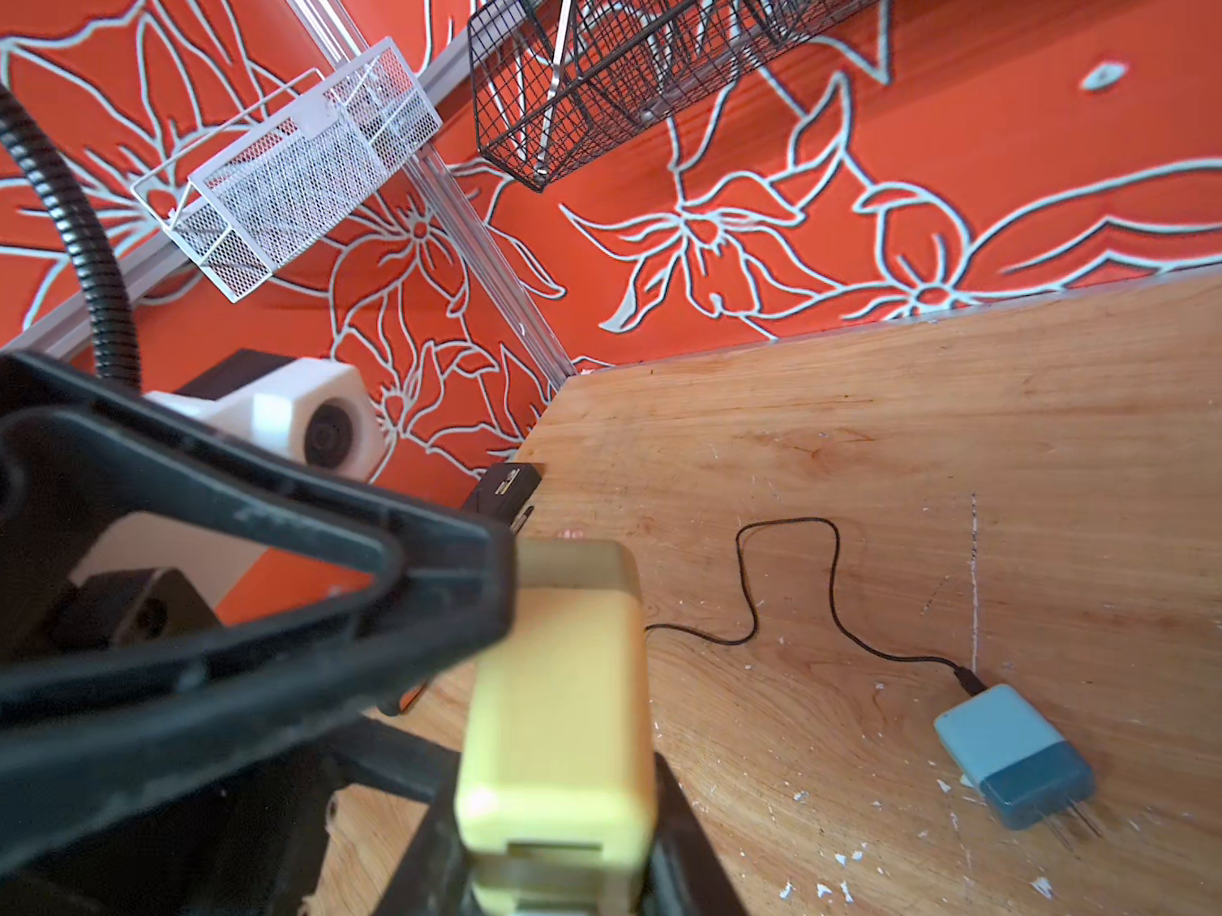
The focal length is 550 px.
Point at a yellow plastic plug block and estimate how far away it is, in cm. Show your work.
Location: (557, 785)
Endpoints: (466, 728), (649, 732)
Size in the image = sqrt((649 - 466)^2 + (732 - 728)^2) = 183 px
Real size ≈ 2.5 cm
Depth = focal length * real size / size in the image = 550 * 2.5 / 183 = 7.5 cm
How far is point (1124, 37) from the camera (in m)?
0.353
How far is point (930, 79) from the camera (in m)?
0.417
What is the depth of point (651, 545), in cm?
51.4
